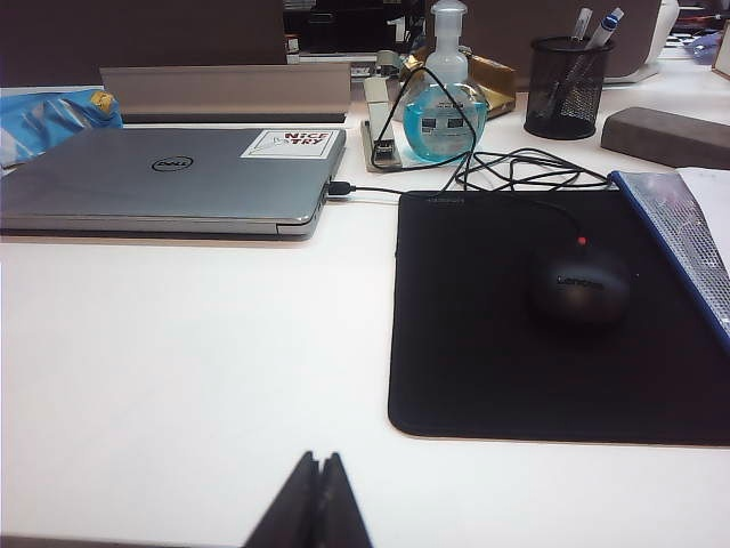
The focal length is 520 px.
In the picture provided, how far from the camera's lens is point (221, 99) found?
0.769 m

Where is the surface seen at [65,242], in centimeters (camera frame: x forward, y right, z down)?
(44.4, -26.0, -2.5)

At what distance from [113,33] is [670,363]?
33.11 inches

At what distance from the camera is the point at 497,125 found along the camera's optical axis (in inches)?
26.64

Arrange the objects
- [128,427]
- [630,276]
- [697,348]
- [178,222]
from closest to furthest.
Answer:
[128,427] → [697,348] → [630,276] → [178,222]

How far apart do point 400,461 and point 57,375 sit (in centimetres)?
21.1

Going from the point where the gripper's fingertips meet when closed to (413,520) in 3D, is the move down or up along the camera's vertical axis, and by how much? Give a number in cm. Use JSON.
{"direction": "down", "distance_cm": 7.1}

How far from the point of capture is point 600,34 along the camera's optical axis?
1.846 ft

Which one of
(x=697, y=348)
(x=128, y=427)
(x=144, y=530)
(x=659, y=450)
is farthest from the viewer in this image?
(x=697, y=348)

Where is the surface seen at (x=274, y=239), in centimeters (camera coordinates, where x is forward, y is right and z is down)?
(43.9, -8.2, -2.8)

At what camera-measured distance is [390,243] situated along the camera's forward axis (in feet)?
1.401

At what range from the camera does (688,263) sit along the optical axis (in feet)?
1.179

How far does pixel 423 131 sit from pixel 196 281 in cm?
29.0

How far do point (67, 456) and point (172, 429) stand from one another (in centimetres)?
5.0

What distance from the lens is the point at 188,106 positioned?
777 millimetres

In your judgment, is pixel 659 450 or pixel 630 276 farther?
pixel 630 276

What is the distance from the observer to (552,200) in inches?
18.77

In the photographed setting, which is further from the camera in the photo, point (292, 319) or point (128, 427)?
point (292, 319)

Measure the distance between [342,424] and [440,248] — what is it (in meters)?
0.186

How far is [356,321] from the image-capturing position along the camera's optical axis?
34.3 cm

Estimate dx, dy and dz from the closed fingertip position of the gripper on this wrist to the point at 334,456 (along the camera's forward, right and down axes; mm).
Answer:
(144, -8, 47)

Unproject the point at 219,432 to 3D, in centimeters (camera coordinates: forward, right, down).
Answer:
(27.0, -7.9, 8.3)

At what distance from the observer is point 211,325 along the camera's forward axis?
34.4cm

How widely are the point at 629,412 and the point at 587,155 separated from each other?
0.381 m

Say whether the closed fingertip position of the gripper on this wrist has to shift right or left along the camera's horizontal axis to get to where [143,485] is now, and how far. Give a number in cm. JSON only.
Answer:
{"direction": "left", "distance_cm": 9.9}

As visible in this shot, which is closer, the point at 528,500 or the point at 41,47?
the point at 528,500

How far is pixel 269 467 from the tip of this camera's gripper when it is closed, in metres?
0.170
